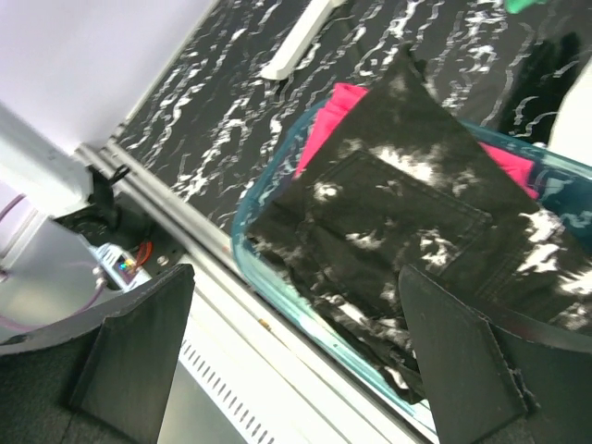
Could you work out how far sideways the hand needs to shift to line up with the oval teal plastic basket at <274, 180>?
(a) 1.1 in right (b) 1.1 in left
b
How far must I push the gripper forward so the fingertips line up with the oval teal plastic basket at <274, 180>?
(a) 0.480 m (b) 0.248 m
b
